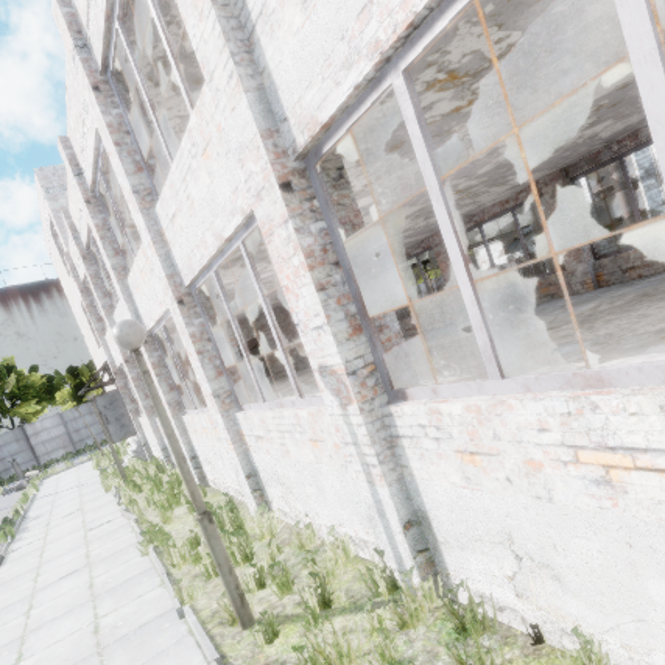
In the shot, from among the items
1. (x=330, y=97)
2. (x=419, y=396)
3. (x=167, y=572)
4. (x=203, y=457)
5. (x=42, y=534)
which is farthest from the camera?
(x=42, y=534)

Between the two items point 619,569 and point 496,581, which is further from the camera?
point 496,581

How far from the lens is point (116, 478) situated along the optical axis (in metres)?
16.5

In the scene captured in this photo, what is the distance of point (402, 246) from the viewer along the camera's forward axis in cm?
1783

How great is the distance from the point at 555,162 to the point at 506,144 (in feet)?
14.7

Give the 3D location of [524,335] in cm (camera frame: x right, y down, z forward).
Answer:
(381, 12, 1008)

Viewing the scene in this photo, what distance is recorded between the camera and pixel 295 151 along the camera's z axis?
14.0 ft

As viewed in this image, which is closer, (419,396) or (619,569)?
(619,569)

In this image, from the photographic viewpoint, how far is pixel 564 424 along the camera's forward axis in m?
2.81

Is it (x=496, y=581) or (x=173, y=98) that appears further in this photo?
(x=173, y=98)

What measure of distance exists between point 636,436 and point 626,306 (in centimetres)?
782

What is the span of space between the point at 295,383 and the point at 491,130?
14.1ft

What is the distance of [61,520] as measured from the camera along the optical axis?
14384 millimetres

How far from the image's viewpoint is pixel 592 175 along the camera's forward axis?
34.8m

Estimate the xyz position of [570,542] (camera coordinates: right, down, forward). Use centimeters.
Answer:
(148, 132, 301)

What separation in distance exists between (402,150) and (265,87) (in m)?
2.49

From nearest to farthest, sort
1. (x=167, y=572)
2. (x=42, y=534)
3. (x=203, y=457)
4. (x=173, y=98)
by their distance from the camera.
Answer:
(x=167, y=572) < (x=173, y=98) < (x=203, y=457) < (x=42, y=534)

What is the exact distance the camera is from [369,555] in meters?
5.51

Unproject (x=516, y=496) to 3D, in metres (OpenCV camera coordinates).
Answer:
(1.24, 1.12, 3.28)

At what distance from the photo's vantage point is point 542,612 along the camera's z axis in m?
3.39

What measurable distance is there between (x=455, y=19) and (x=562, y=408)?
2.18 metres

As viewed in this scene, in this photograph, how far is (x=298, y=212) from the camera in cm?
431

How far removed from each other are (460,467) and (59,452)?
44.8m
